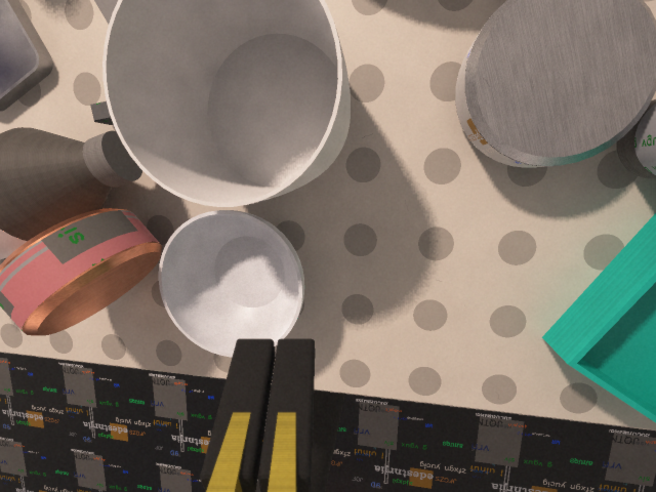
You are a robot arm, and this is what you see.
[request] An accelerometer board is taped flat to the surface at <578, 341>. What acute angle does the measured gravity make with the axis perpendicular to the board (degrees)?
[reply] 90 degrees
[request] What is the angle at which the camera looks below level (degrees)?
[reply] 76 degrees
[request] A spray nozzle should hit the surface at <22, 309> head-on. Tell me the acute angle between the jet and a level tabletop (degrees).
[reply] 82 degrees
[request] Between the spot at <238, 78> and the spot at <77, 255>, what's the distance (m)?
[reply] 0.13 m
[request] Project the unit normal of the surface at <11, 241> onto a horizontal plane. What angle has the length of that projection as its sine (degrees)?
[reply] 58 degrees
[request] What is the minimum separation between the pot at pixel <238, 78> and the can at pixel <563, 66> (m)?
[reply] 0.06 m
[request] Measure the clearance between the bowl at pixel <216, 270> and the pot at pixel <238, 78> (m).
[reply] 0.01 m
